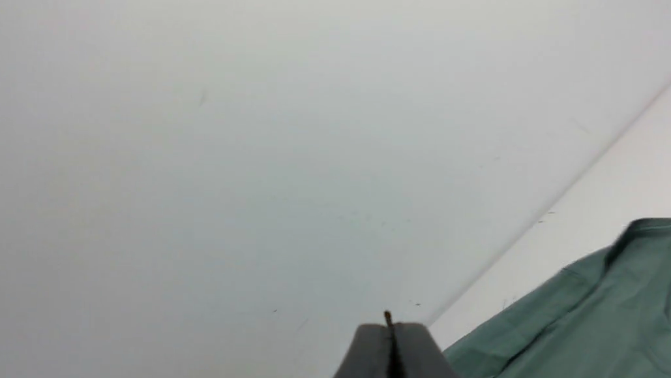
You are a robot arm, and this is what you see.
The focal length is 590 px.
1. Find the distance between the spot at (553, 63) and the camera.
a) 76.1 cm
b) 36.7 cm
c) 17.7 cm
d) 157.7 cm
a) 76.1 cm
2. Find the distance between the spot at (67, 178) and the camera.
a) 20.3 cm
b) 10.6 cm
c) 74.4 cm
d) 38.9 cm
c) 74.4 cm
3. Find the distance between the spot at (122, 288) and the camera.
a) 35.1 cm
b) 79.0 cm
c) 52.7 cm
b) 79.0 cm
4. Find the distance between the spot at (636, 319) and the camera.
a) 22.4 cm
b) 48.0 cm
b) 48.0 cm
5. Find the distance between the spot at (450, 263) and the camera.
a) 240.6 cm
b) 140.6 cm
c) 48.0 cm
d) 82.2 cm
d) 82.2 cm
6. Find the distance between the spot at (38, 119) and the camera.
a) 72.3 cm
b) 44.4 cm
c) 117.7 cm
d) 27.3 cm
a) 72.3 cm
